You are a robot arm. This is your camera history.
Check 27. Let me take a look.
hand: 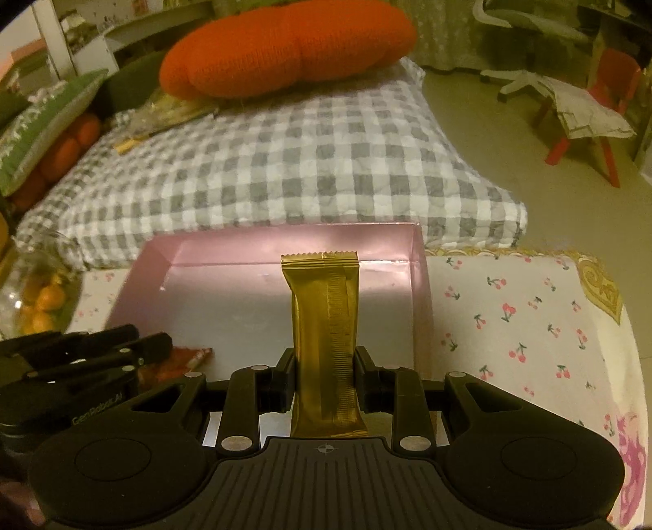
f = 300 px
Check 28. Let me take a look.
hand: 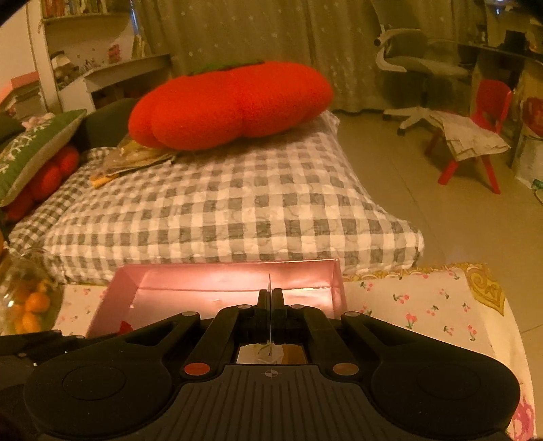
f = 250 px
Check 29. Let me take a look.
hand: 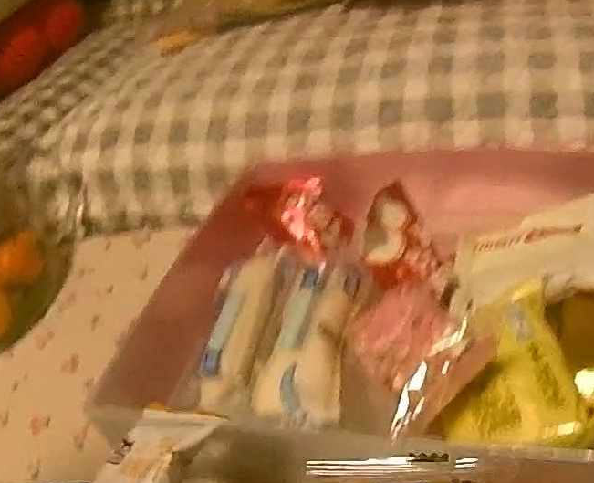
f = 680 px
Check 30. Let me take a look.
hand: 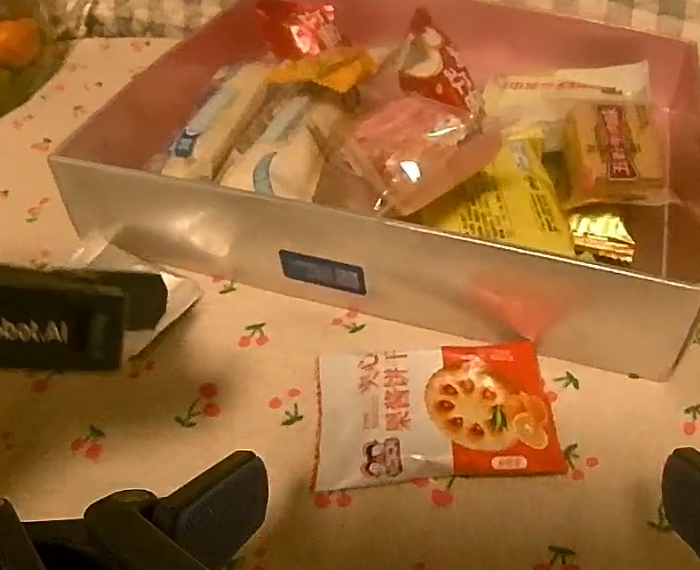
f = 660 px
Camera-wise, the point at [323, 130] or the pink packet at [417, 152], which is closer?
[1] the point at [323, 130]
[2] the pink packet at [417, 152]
2
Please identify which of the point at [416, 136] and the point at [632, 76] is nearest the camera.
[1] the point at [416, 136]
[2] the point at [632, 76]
1
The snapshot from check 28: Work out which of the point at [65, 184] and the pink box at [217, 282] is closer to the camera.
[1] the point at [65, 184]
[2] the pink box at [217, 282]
2
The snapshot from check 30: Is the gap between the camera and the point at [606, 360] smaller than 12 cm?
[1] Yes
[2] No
2
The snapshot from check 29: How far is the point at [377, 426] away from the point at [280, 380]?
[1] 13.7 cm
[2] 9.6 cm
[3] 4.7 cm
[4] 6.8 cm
3
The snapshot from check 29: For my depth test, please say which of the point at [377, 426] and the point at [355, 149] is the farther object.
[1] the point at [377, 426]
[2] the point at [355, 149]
2
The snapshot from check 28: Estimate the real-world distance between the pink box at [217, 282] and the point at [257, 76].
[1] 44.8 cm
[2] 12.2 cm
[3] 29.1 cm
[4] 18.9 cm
3
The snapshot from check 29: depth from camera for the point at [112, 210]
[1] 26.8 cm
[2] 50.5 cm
2
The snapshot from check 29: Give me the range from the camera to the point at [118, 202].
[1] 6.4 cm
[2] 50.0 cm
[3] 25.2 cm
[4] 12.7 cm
2
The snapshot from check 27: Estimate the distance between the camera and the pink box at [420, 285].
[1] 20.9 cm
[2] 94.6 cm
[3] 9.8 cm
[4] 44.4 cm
1
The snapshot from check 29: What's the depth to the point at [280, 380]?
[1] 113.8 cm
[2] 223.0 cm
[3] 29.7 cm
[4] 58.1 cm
3
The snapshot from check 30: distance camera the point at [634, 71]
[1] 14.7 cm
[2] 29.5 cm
2
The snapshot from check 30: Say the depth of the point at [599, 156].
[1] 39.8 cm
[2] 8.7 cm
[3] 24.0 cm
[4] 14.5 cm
3
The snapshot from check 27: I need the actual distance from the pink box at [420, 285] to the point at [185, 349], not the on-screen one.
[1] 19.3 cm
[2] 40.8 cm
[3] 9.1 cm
1
